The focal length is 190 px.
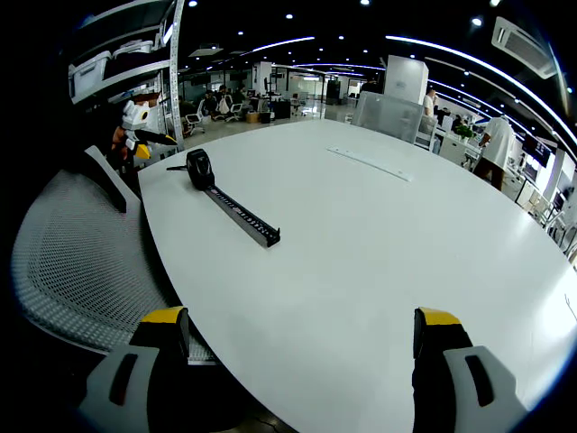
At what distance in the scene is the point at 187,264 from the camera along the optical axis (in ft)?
0.812

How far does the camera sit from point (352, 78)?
500.0 cm

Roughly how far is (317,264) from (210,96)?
5564 millimetres

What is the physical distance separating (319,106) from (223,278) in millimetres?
6036

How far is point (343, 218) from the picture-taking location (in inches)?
13.53

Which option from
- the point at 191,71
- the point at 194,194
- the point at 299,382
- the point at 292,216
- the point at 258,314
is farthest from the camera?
the point at 191,71

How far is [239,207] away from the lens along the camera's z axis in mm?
339

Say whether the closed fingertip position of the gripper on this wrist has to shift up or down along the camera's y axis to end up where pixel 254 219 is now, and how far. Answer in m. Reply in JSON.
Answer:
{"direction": "up", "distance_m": 0.064}

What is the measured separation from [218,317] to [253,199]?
24.5 centimetres

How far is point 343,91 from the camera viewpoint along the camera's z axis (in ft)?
17.246

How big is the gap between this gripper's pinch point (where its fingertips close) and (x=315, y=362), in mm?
93

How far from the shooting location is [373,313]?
20.2cm

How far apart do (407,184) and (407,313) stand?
0.406m

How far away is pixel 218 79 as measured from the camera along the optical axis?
480.5 centimetres

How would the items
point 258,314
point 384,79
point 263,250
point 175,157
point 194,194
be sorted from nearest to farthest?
point 258,314
point 263,250
point 194,194
point 175,157
point 384,79

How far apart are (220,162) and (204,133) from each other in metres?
3.997

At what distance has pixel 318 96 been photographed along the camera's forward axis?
5428 mm

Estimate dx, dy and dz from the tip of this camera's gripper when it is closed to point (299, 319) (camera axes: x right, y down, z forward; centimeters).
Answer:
(0.1, 5.1, 7.3)

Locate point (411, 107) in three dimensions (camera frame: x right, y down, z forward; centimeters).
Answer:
(68.8, -67.1, 83.3)

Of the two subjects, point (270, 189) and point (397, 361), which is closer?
point (397, 361)

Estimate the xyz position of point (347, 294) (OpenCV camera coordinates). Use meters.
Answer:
(0.066, 0.094, 0.225)

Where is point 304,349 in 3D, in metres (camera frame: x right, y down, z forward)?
(0.009, 0.137, 0.170)

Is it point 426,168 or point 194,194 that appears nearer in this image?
point 194,194

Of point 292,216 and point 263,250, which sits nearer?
point 263,250

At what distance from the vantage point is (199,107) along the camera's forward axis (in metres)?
3.538

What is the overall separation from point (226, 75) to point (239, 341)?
7341 millimetres

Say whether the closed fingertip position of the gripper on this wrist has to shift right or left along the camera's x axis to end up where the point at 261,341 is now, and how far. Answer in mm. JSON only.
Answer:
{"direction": "left", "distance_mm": 40}
